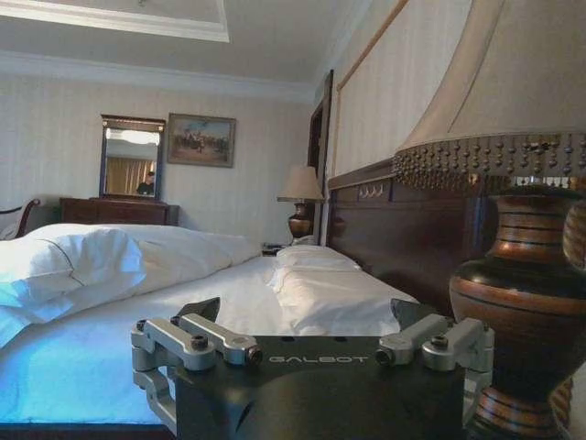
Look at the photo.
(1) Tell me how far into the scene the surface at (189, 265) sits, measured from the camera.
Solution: 1.60 m
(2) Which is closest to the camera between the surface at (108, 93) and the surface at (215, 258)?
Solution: the surface at (215, 258)
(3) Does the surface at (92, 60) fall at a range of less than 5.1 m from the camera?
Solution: yes
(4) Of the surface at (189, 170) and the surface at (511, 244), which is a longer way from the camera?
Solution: the surface at (189, 170)
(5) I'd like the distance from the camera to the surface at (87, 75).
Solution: 4.12 m
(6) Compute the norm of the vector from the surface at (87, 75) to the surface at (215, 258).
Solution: 3.56 m
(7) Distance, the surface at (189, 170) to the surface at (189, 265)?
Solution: 2.91 m
